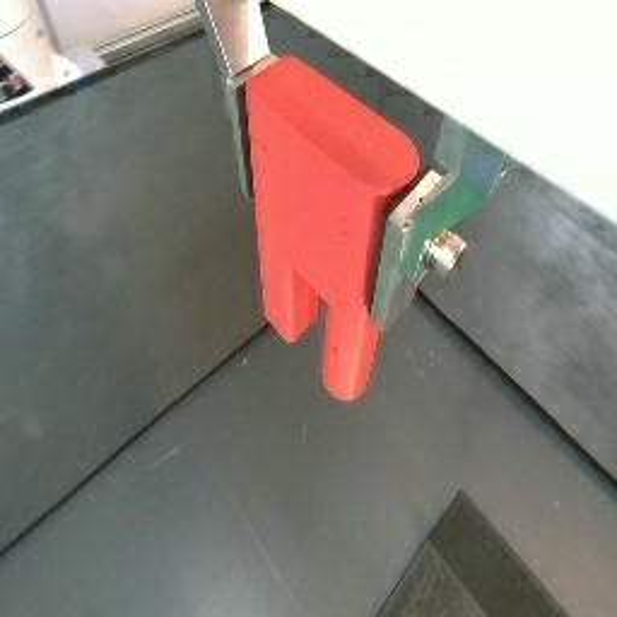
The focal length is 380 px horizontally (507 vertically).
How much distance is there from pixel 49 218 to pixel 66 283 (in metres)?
0.039

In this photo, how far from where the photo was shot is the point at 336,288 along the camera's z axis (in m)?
0.137

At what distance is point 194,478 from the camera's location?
0.318 metres

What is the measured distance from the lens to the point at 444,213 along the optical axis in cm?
10.0

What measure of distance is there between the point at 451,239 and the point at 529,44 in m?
0.048

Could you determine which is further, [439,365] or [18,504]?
[439,365]

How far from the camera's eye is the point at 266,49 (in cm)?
13.3

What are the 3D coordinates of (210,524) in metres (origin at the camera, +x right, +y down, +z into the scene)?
(-0.073, 0.131, 0.302)

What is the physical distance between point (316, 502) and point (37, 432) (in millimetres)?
225

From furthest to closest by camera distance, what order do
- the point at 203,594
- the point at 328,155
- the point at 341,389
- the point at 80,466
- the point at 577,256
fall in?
1. the point at 577,256
2. the point at 80,466
3. the point at 203,594
4. the point at 341,389
5. the point at 328,155

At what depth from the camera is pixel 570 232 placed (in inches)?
13.42

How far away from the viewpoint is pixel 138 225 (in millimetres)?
319

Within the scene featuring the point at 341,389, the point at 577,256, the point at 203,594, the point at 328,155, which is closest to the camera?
the point at 328,155

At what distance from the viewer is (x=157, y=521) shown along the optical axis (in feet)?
0.989

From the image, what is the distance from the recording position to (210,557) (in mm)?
290

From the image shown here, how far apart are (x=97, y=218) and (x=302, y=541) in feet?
0.839

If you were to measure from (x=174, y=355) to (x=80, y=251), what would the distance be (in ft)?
0.326

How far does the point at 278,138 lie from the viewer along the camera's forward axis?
0.123 metres

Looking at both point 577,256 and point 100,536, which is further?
point 577,256

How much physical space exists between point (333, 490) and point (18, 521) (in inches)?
9.72

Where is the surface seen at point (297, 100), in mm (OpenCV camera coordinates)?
(-1, -50, 120)

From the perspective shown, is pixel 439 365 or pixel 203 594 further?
pixel 439 365

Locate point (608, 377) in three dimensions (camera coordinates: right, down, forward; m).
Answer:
(0.264, 0.044, 0.321)
